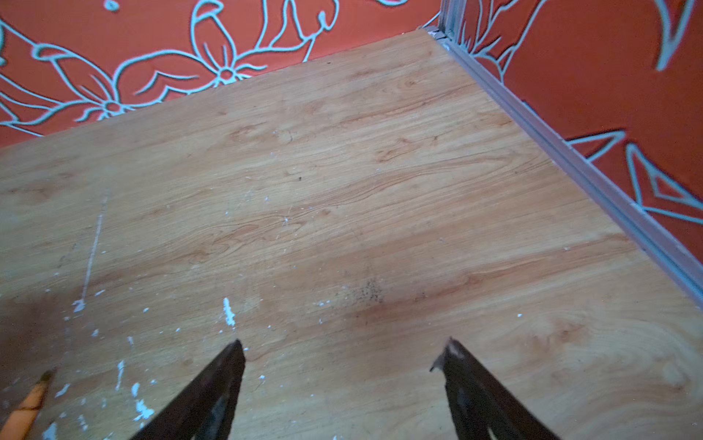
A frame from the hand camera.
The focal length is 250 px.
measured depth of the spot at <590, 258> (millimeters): 217
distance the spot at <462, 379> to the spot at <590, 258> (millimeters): 226
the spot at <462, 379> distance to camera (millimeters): 80
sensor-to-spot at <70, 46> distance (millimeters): 410
